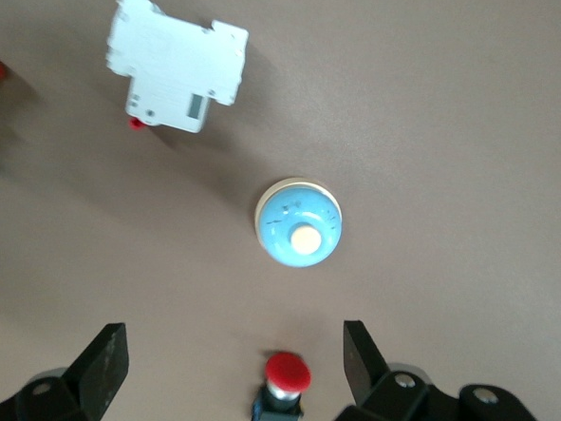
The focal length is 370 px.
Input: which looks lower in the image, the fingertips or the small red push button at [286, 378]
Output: the small red push button at [286, 378]
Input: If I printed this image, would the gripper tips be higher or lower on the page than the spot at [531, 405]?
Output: higher
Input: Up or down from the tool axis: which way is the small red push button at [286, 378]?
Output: down
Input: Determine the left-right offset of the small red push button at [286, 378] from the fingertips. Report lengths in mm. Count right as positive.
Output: +33
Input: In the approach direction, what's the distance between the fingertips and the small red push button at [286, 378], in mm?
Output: 116
